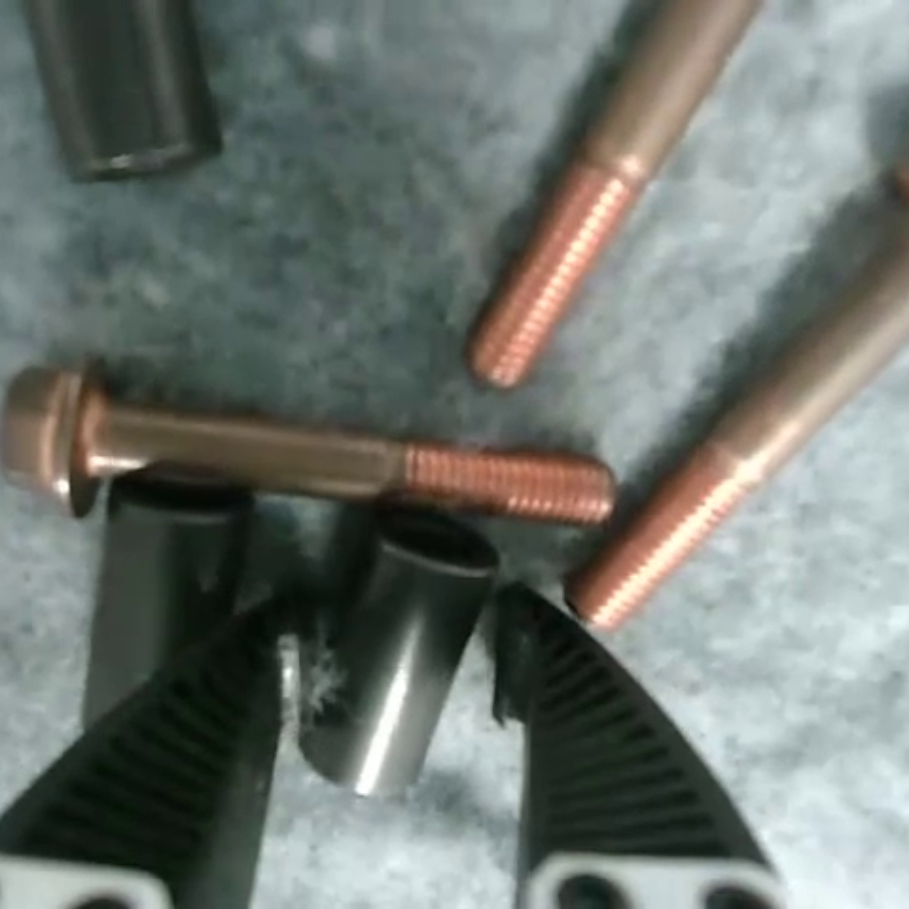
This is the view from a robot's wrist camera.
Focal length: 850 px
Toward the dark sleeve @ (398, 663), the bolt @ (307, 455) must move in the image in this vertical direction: down.
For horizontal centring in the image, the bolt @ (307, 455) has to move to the right.
